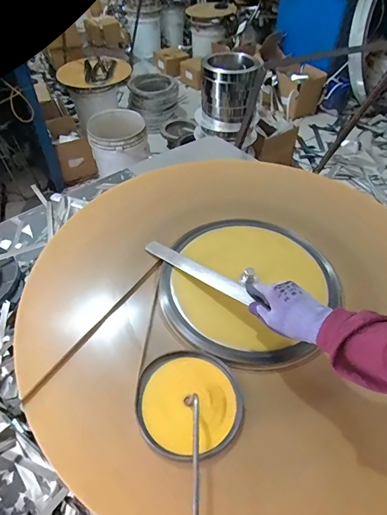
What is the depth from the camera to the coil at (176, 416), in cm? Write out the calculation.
Opposite edges: (189, 352), (189, 461)
Physical size parallel to the image plane ~ 16.2 cm
Apparent size = 461 - 352 = 109 px
Focal length ~ 340 px
Distance from the camera = focal length * physical size / apparent size = 340 * 16.2 / 109 = 50.5 cm
